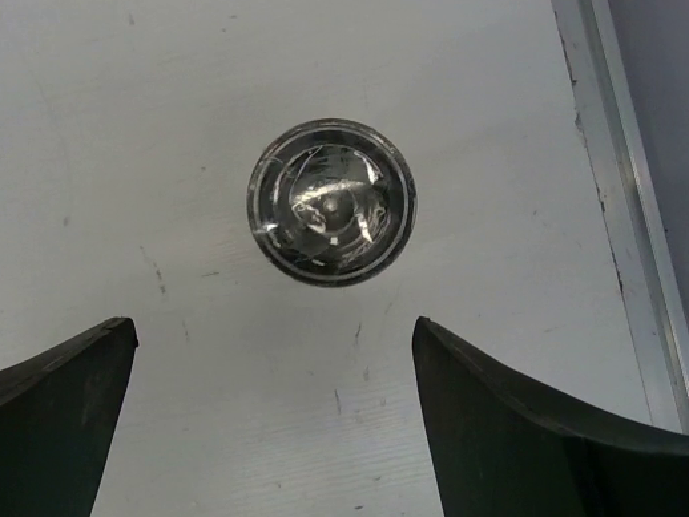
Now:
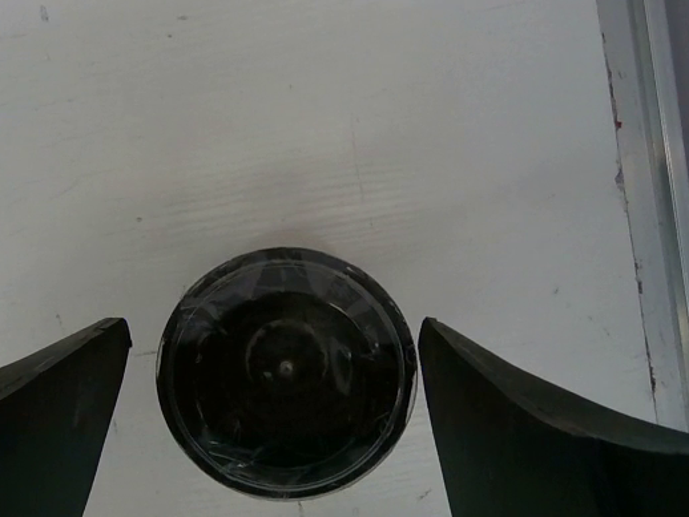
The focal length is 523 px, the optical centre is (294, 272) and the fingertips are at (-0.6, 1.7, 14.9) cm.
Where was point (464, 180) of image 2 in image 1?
[455, 126]
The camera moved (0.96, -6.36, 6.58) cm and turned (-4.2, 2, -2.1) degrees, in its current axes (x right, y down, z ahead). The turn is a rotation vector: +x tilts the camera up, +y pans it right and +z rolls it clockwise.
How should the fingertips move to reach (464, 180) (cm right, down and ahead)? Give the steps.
In image 1: (455, 126)
Lens distortion: small
Without the rotation = (455, 126) rotated by (4.2, -2, 2.1) degrees = (445, 91)
Disparity in y = 91 - 180 = -89 px
Pixels from centre = 91 - 272 = -181 px
Depth = (focal length * move down - pixels from centre * move ahead) / disparity = (523 * (-6.36) - (-181) * 6.58) / (-89) = (-3326.28 - (-1190.98)) / (-89) = -2135.3 / (-89) = 24.0 cm
Right of the camera = (x - centre x) * depth / focal length = (464 - 294) * 24.0 / 523 = 7.8 cm
Down from the camera = (y - centre y) * depth / focal length = (180 - 272) * 24.0 / 523 = -4.2 cm
From the fingertips = (right, down, depth) - fingertips = (7.8, -4.2, 24.0) - (-0.6, 1.7, 14.9) = (8.4, -5.9, 9.1) cm
Between the fingers? no
